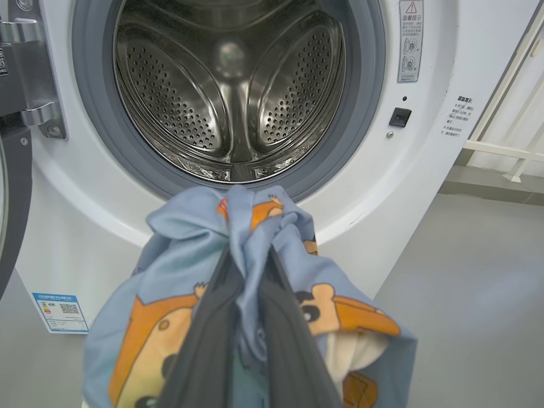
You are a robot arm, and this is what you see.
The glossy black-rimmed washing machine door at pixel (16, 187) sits 24.5 cm from the camera.
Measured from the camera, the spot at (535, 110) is 131.9 cm away.
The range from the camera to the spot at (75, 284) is 39.2 cm.
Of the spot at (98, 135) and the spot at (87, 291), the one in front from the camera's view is the spot at (98, 135).
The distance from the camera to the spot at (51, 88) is 26.4 cm.
